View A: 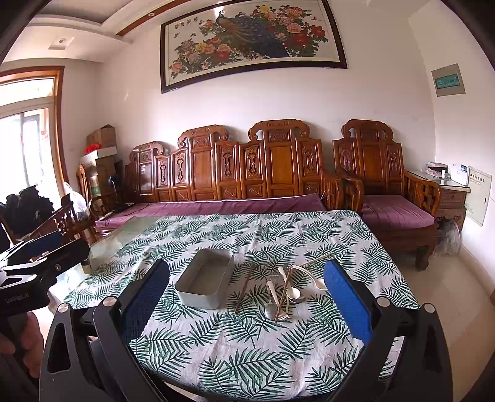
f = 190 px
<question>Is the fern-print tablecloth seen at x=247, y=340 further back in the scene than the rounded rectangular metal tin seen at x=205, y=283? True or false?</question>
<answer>false</answer>
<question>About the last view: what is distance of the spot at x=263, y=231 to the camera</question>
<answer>approximately 80.7 cm</answer>
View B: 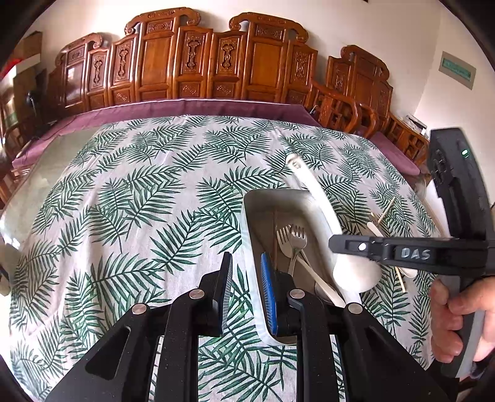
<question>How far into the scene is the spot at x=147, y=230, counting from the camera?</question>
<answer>approximately 26.3 cm</answer>
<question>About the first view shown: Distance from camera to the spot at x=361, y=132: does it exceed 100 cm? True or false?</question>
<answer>true</answer>
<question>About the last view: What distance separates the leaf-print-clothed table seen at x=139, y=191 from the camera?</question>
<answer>approximately 30.7 cm</answer>
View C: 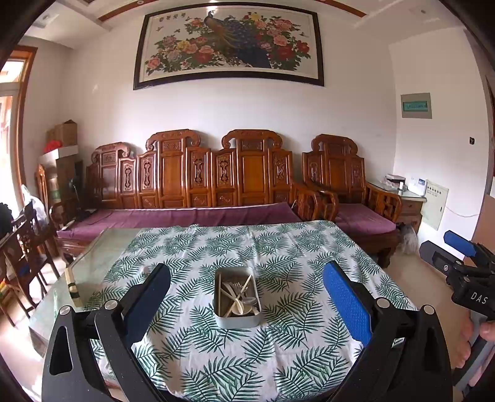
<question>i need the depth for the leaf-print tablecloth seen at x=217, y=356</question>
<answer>approximately 34.9 cm</answer>
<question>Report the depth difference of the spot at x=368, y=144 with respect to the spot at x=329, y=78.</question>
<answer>approximately 24.5 cm</answer>
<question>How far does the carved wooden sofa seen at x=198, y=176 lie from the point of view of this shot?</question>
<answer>approximately 157.6 cm</answer>
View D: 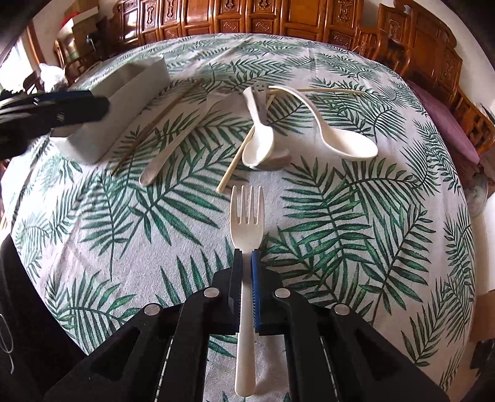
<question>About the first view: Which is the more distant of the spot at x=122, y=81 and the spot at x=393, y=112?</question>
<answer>the spot at x=122, y=81</answer>
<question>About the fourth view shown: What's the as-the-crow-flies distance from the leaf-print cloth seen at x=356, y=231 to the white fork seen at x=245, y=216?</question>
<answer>approximately 9.1 cm</answer>
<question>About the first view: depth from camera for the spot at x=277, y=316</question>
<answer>approximately 38.3 cm</answer>
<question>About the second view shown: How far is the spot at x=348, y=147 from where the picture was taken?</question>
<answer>approximately 57.6 cm</answer>
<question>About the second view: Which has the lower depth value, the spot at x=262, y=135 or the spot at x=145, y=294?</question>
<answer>the spot at x=145, y=294</answer>
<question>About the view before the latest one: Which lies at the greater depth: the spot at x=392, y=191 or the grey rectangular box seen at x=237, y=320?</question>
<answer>the spot at x=392, y=191</answer>
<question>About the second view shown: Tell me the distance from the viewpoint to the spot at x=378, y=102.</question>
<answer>approximately 112.3 cm</answer>
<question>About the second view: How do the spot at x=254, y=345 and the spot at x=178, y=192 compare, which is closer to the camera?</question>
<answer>the spot at x=254, y=345</answer>
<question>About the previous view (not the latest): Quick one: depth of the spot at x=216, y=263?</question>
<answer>approximately 70.5 cm</answer>
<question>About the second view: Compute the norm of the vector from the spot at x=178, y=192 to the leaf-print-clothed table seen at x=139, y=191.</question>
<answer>approximately 7.8 cm</answer>
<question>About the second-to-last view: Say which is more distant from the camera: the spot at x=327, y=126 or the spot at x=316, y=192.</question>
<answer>the spot at x=327, y=126</answer>
